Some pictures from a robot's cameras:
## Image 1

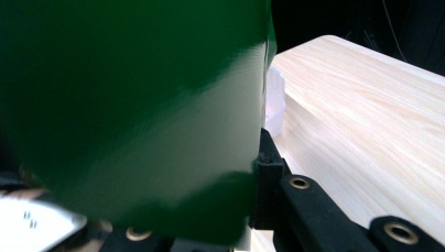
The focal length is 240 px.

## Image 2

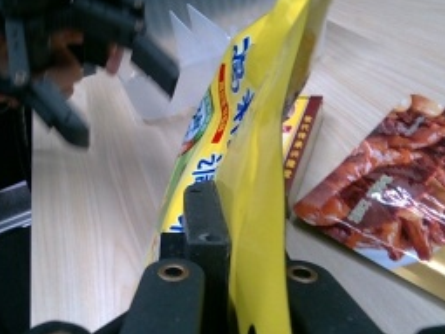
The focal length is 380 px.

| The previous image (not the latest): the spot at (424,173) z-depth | 27 cm |
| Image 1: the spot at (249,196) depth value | 7 cm |
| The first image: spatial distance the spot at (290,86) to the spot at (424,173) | 24 cm |
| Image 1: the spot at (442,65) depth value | 106 cm |
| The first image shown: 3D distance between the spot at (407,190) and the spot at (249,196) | 28 cm |
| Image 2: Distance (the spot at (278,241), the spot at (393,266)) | 19 cm |
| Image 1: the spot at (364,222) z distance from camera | 25 cm |
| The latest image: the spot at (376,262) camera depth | 23 cm |
